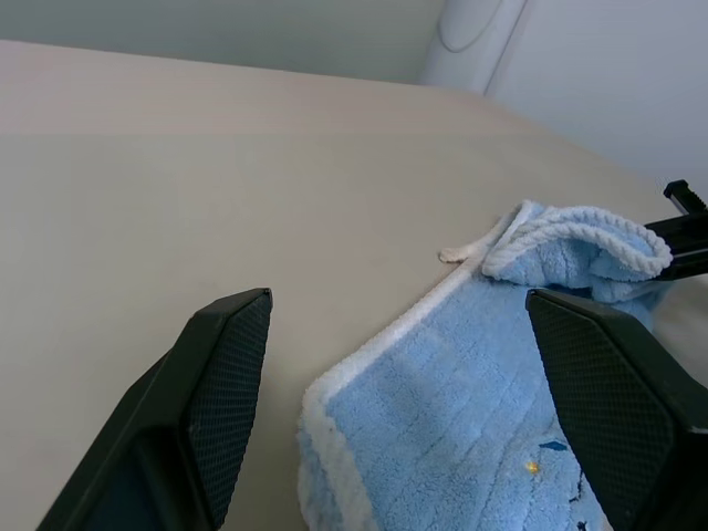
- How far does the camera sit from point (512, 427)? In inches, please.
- 6.6 inches from the camera.
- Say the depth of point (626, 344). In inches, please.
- The camera is 2.8 inches from point (626, 344).
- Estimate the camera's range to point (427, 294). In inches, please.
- I'd say 9.0 inches.
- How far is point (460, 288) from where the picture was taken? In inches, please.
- Close to 9.5 inches.
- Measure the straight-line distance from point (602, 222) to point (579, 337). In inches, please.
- About 7.4 inches, straight-line.
